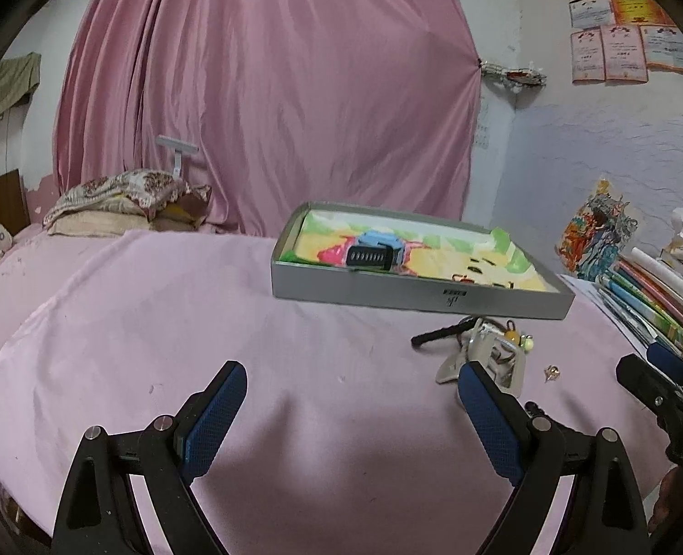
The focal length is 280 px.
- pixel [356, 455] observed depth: 4.9 in
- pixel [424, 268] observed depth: 13.4 in
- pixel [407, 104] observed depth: 41.7 in
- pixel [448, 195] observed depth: 49.5 in
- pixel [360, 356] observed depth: 7.7 in
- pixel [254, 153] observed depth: 45.5 in
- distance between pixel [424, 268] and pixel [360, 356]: 7.2 in
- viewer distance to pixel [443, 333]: 8.5 in
